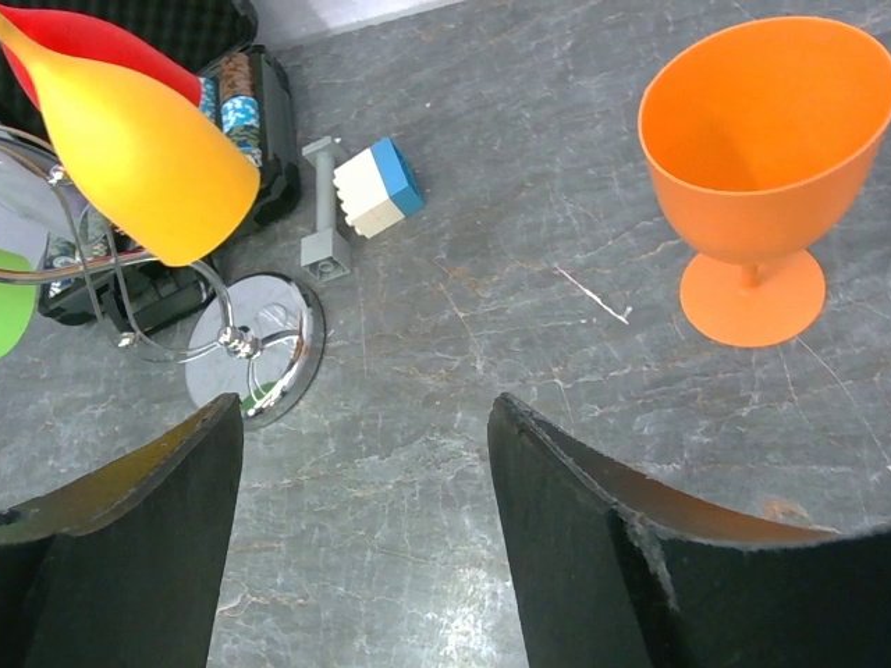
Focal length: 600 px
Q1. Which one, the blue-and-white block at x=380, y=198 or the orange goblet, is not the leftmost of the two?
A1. the orange goblet

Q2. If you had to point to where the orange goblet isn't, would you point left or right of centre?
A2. left

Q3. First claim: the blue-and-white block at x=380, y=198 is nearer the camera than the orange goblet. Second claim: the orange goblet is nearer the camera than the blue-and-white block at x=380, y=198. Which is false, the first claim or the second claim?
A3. the first claim

